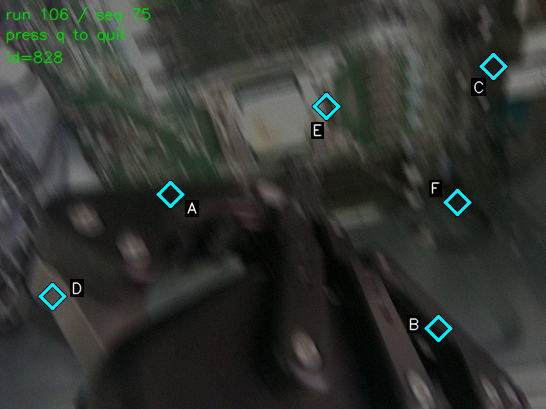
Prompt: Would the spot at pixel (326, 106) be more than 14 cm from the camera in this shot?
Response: Yes.

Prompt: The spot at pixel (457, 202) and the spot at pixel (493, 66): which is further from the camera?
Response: spot at pixel (457, 202)

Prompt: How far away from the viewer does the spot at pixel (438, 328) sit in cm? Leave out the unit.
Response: 9.3

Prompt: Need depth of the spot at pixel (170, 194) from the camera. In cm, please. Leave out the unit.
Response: 9.1

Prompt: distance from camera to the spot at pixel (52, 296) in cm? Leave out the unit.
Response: 6.9

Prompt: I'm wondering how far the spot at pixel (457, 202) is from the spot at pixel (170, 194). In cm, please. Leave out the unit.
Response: 23.5

